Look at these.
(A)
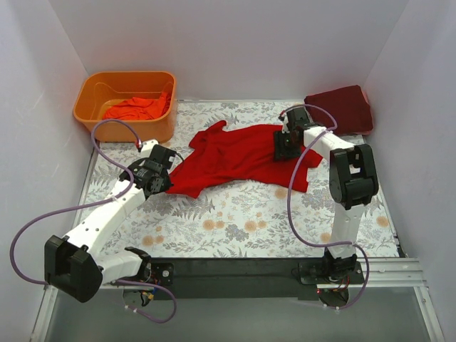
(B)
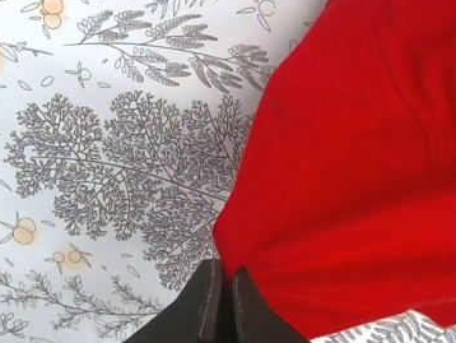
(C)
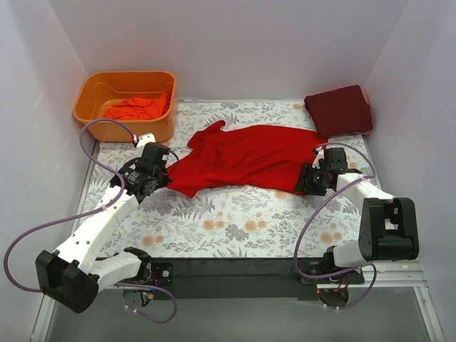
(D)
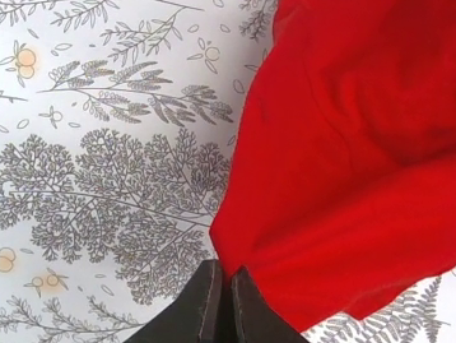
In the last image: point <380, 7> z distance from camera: 279 millimetres
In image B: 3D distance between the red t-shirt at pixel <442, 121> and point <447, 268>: 75 millimetres
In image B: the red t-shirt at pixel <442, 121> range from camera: 260 millimetres
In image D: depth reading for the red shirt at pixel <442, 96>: 275 millimetres
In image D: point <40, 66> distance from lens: 291 millimetres
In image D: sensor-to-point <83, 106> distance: 293 millimetres
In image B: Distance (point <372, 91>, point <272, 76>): 53 millimetres
